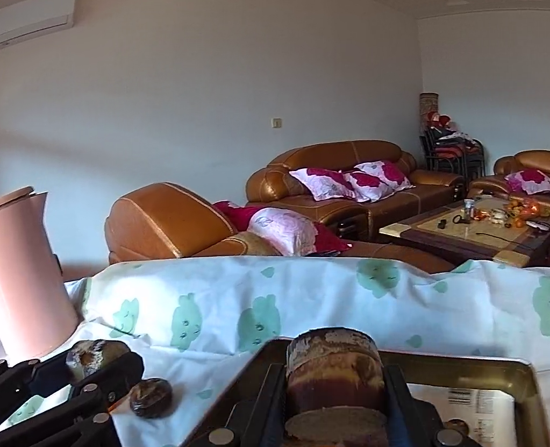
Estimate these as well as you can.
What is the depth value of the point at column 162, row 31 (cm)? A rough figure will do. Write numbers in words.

two hundred eighteen centimetres

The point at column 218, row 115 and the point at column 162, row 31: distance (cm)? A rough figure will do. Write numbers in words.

eighty-nine centimetres

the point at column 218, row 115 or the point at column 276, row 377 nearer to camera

the point at column 276, row 377

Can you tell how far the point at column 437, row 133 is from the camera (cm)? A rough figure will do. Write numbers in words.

three hundred sixty-seven centimetres

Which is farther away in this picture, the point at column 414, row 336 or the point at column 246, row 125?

the point at column 246, row 125

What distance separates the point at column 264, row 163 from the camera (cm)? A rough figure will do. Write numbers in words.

two hundred ninety centimetres

